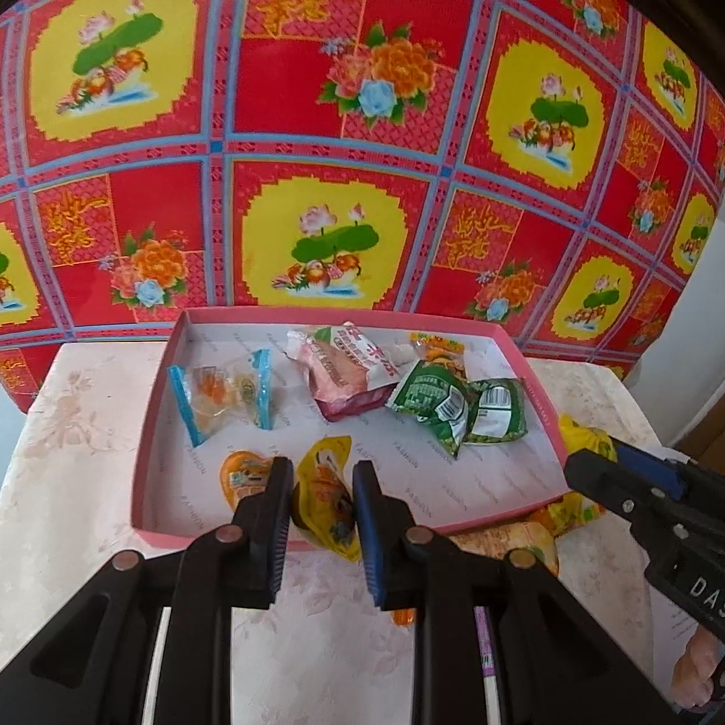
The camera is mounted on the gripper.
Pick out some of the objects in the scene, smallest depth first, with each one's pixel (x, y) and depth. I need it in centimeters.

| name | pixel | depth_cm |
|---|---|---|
| orange snack packet | [242, 474] | 17.5 |
| clear blue candy wrapper | [207, 397] | 19.4 |
| green snack packet | [440, 400] | 20.6 |
| pink snack package | [347, 373] | 21.6 |
| green snack packet | [499, 417] | 21.8 |

